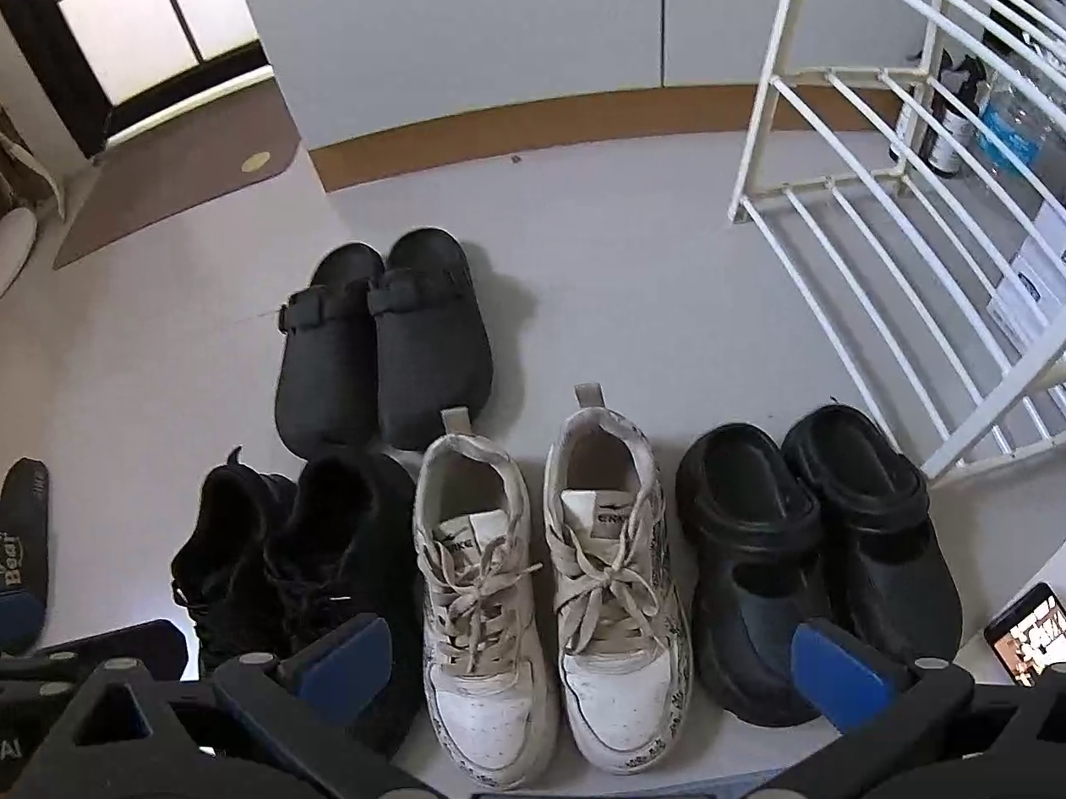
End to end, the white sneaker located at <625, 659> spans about 30cm.
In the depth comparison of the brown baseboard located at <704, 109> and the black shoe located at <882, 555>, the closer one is the black shoe.
